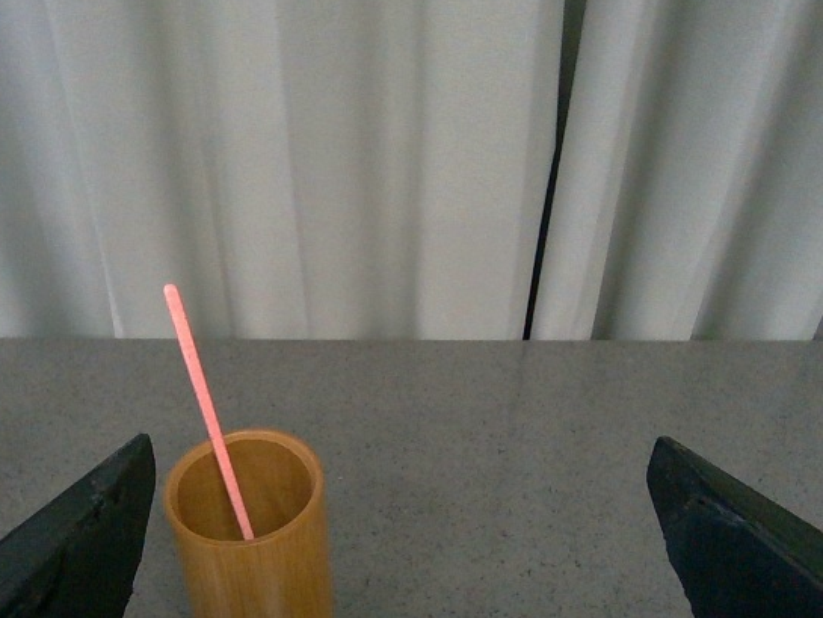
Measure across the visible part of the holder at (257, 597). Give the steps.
Physical size ~ 6.8 cm
Edge pixels: (180, 557), (326, 547)
Size in pixels = sqrt((326 - 180)**2 + (557 - 547)**2) = 146 px
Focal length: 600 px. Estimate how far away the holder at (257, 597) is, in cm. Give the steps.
Distance from the camera = focal length * physical size / size in pixels = 600 * 6.8 / 146 = 27.9 cm
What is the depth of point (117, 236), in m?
0.60
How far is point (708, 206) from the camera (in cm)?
56.0
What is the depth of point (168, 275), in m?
0.63
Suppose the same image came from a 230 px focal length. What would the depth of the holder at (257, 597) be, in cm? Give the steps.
Distance from the camera = focal length * physical size / size in pixels = 230 * 6.8 / 146 = 10.7 cm
